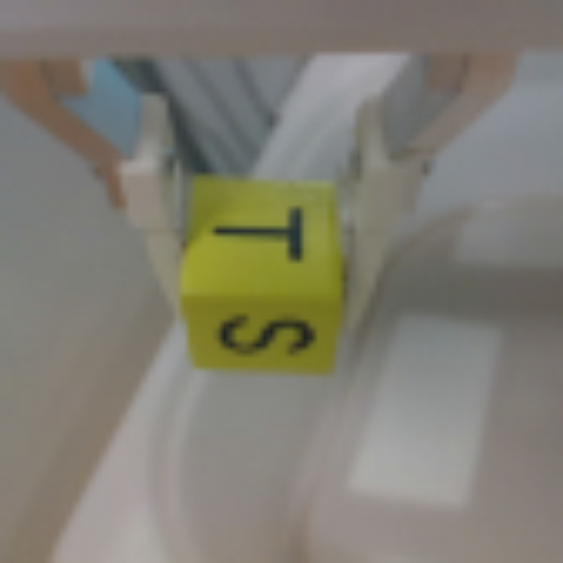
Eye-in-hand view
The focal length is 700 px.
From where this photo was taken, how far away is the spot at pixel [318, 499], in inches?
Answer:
11.3 inches
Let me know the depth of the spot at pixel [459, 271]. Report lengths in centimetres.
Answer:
33.6 centimetres
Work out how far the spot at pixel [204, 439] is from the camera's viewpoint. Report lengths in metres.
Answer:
0.261 metres
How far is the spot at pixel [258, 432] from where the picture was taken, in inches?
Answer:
11.0 inches
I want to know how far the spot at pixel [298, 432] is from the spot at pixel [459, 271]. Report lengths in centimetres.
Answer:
11.1 centimetres
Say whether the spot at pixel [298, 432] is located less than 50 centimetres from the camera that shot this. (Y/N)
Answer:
Y
